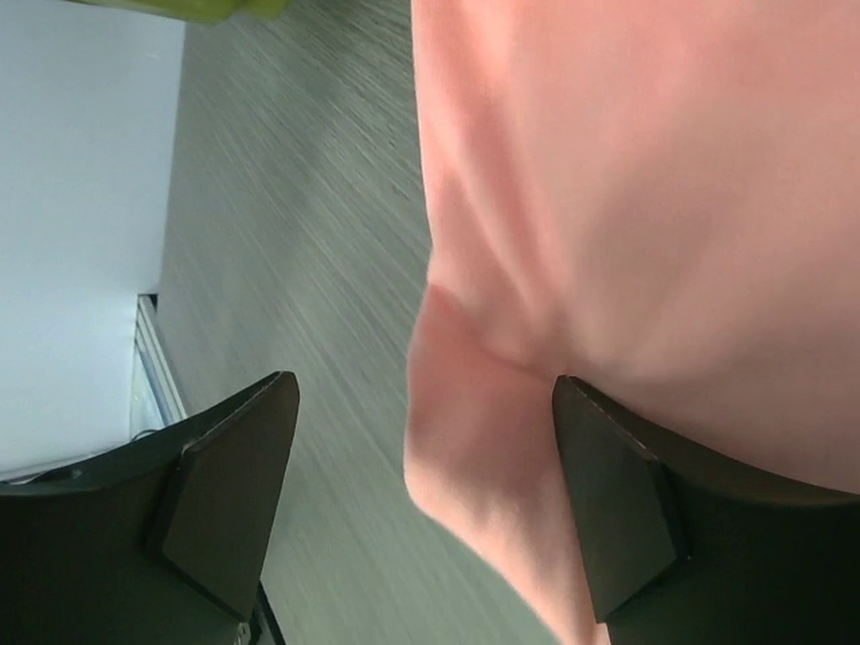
If the gripper moves 2cm in the direction it points, is it still short of the pink cloth at [632, 176], or not?
Answer:
Yep
Is the pink cloth at [632, 176] leftward or rightward of the gripper?
Answer:
right
